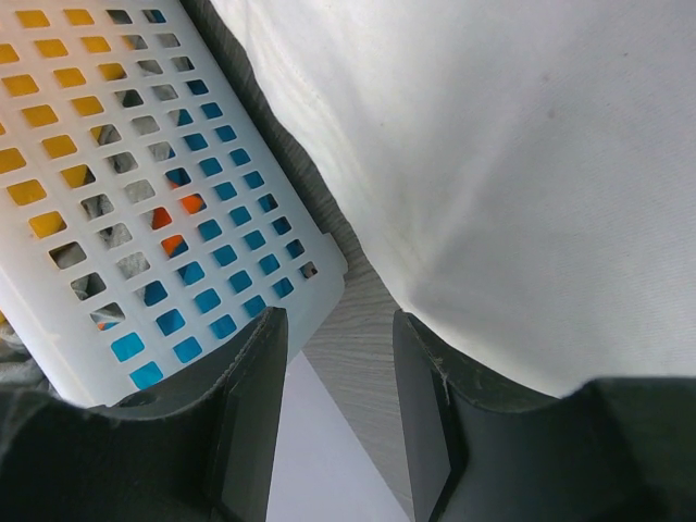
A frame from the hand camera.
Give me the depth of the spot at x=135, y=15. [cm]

The spot at x=135, y=15 sits about 15.8 centimetres away.

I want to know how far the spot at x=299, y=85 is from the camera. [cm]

Estimated at 14.9 centimetres.

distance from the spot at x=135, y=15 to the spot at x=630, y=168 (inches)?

Just about 6.7 inches.

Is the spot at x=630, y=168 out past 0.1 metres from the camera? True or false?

false

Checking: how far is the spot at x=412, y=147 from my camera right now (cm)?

About 12.4 centimetres from the camera.

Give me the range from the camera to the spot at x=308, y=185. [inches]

It's roughly 7.2 inches from the lens.

